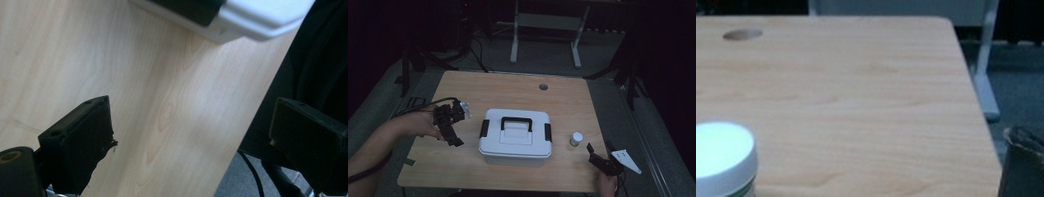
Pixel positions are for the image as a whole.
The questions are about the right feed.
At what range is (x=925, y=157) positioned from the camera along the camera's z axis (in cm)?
24.0

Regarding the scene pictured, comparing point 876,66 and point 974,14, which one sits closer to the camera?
point 876,66

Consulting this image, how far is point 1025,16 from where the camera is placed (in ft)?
7.261

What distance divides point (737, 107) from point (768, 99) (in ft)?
0.089

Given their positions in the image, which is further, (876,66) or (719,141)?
(876,66)

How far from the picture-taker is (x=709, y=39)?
0.439m

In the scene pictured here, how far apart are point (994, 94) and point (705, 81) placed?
1.665 m

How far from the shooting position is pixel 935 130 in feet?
0.884

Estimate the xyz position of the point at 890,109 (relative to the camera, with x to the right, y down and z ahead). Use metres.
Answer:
(0.014, 0.009, 0.295)

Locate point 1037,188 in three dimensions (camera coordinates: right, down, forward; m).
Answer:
(0.035, 0.019, 0.086)

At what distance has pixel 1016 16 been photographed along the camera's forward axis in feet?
7.254

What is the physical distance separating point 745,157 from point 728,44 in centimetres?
31.4

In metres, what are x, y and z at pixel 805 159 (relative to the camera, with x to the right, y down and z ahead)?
(-0.040, 0.038, 0.233)

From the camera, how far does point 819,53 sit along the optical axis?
1.319ft

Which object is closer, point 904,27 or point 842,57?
point 842,57

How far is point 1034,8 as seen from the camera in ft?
7.186

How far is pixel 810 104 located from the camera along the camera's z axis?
0.300 meters

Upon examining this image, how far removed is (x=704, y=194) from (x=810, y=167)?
0.096m

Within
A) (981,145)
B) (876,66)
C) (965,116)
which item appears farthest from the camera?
(876,66)

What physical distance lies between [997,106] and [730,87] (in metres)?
1.543

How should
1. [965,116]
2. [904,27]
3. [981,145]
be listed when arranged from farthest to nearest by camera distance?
[904,27] → [965,116] → [981,145]

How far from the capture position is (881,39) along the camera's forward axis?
1.449 feet

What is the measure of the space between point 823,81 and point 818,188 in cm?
14.6
